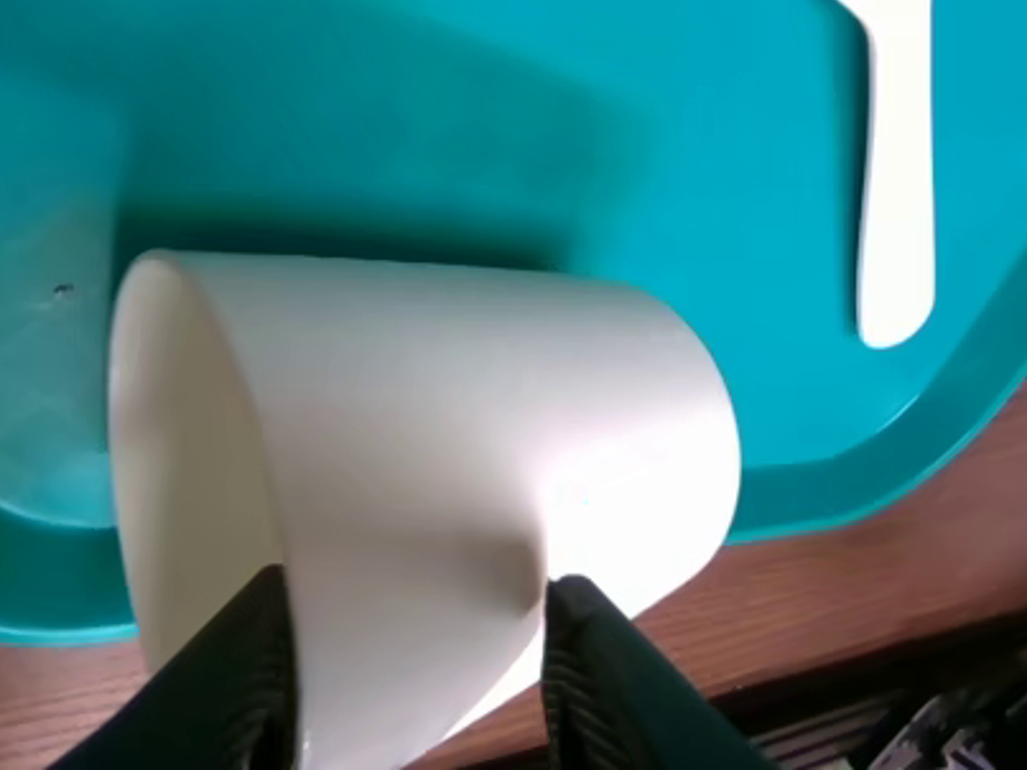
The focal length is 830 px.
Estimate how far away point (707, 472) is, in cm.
13.1
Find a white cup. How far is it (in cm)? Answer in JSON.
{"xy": [439, 434], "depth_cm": 10.1}
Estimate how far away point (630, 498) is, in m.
0.118
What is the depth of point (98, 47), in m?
0.112
